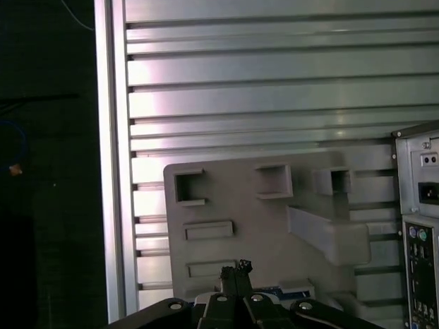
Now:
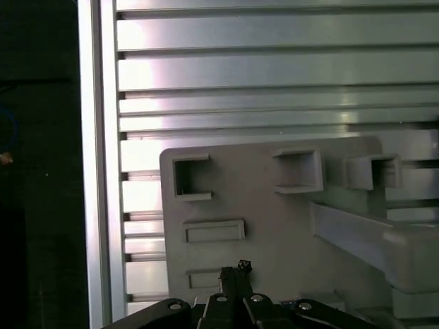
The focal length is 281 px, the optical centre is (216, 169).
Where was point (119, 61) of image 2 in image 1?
[129, 94]
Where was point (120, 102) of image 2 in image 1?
[131, 126]
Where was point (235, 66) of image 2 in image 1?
[223, 96]
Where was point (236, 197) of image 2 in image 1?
[225, 202]
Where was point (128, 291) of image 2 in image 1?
[138, 281]
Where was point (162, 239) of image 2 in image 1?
[166, 238]
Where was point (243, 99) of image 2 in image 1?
[230, 123]
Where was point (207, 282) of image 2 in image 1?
[203, 272]
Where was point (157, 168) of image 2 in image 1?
[162, 180]
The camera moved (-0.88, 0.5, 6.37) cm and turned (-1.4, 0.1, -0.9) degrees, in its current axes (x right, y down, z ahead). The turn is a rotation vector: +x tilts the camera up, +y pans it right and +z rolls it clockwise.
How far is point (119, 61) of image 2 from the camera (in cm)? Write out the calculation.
Same point in image 1: (129, 94)
Lens distortion: small
With the camera's turn undone = (129, 94) rotated by (1.4, -0.1, 0.9) degrees = (129, 85)
Parallax in y = 85 - 61 = 24 px
Pixels from centre = 85 - 169 = -84 px
Depth = (focal length * move down - pixels from centre * move ahead) / parallax = (281 * 0.5 - (-84) * 6.37) / 24 = (140.5 - (-535.08)) / 24 = 675.58 / 24 = 28.1 cm
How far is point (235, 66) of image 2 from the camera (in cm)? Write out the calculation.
Same point in image 1: (223, 96)
Lens distortion: small
With the camera's turn undone = (223, 96) rotated by (1.4, -0.1, 0.9) degrees = (224, 89)
Parallax in y = 89 - 66 = 23 px
Pixels from centre = 89 - 169 = -80 px
Depth = (focal length * move down - pixels from centre * move ahead) / parallax = (281 * 0.5 - (-80) * 6.37) / 23 = (140.5 - (-509.6)) / 23 = 650.1 / 23 = 28.3 cm
